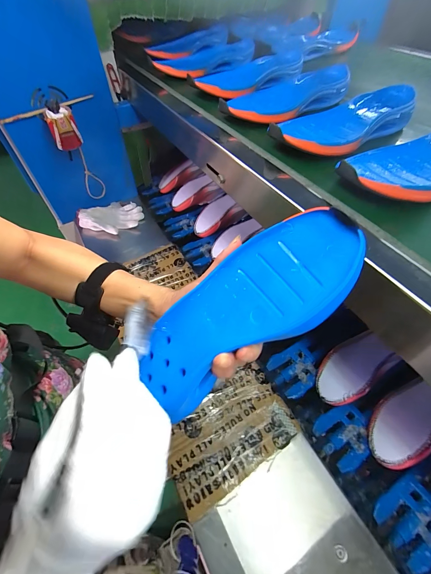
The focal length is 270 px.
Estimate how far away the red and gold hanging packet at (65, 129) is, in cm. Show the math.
Opposite edges: (46, 108), (64, 151)
True span ≈ 12.2 cm
Apparent span = sqrt((64 - 46)^2 + (151 - 108)^2) = 47 px
Depth = focal length * true span / apparent span = 270 * 12.2 / 47 = 70.1 cm
